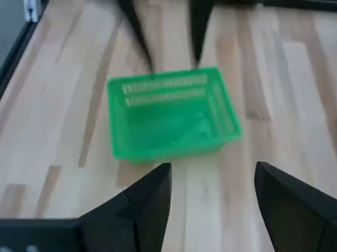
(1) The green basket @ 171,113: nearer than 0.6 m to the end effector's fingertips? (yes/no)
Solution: yes
